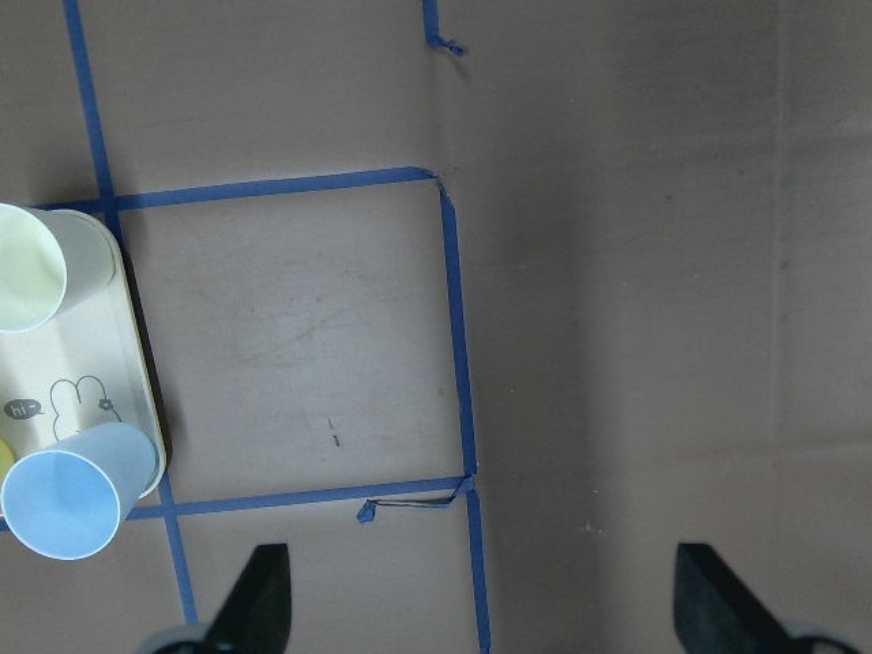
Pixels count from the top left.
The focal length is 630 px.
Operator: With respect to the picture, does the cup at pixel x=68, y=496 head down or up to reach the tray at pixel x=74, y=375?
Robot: up
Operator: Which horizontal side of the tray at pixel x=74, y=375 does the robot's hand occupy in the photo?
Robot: right
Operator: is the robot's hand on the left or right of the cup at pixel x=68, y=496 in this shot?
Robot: right
